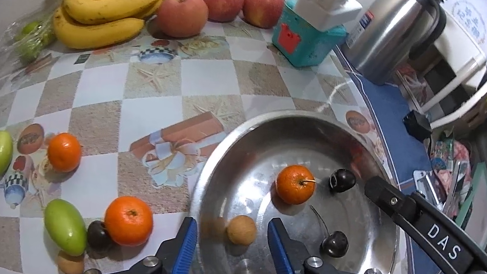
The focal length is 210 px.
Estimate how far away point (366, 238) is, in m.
0.20
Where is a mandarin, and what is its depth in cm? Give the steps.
Pixel: (295, 184)
Endpoints: (280, 199), (309, 170)
Span in the image = sqrt((309 - 280)^2 + (199 - 170)^2) = 41 px
Actual span ≈ 3.7 cm
Depth = focal length * actual span / span in the image = 210 * 3.7 / 41 = 19.0 cm
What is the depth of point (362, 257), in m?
0.19
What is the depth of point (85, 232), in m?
0.13
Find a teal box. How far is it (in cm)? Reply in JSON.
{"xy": [307, 35], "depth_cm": 21.7}
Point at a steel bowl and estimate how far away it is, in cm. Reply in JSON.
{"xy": [378, 254], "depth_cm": 18.2}
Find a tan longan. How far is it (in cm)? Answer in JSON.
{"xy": [241, 230], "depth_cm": 15.8}
